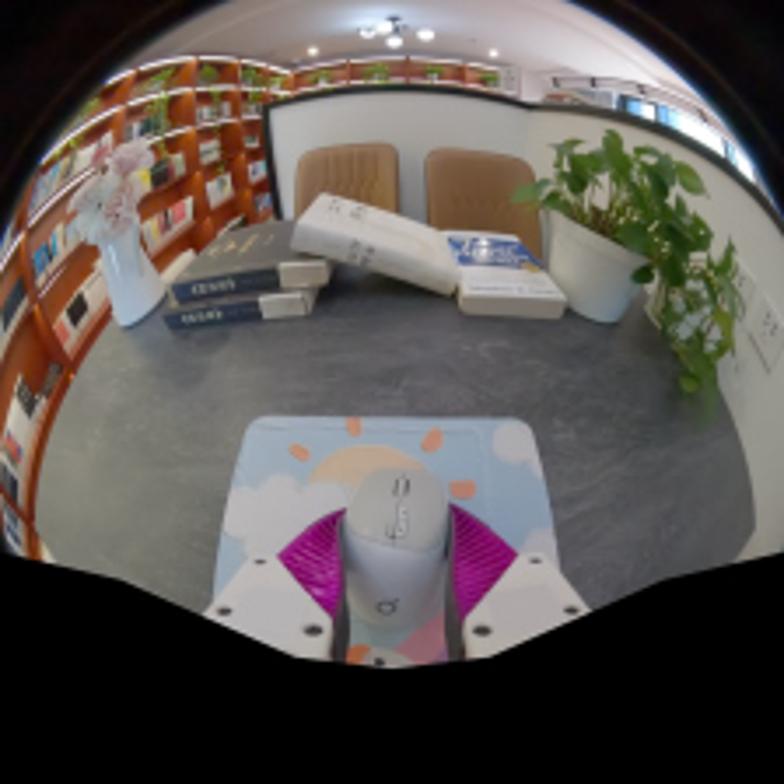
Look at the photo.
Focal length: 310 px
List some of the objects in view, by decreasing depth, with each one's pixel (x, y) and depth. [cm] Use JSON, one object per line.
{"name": "brown leather chair", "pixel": [362, 173], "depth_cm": 95.8}
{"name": "brown leather chair", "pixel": [467, 190], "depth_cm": 79.5}
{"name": "thick white book", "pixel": [498, 274], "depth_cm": 36.8}
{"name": "dark gray book", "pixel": [250, 306], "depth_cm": 34.7}
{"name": "dark gray book", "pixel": [253, 257], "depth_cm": 34.6}
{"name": "thick white book", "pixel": [341, 229], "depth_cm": 31.9}

